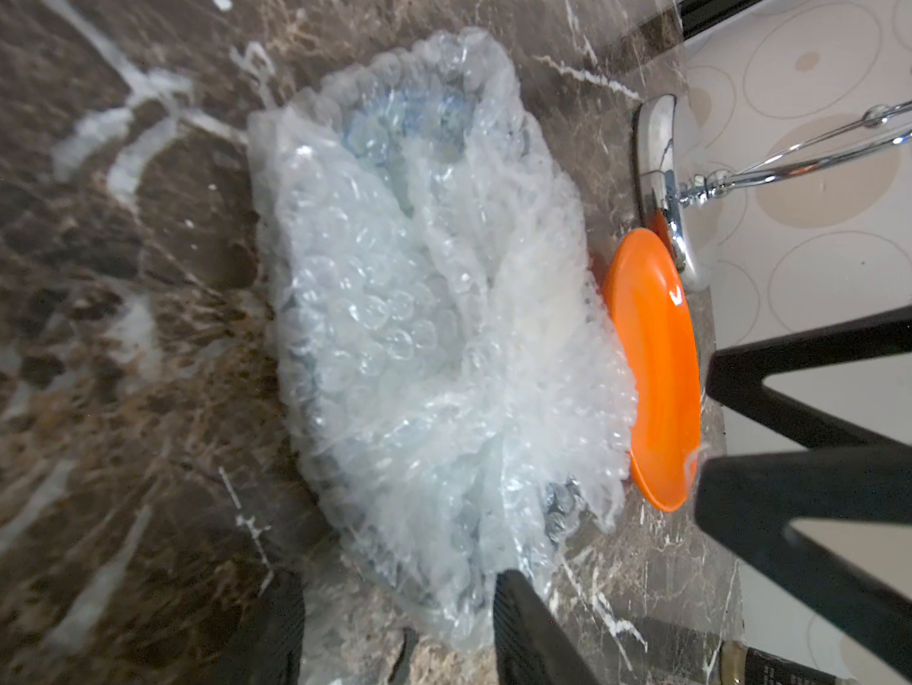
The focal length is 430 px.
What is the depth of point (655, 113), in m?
0.313
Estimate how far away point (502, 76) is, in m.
0.132
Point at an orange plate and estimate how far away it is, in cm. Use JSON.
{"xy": [642, 292], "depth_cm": 26.7}
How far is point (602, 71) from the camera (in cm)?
28.1
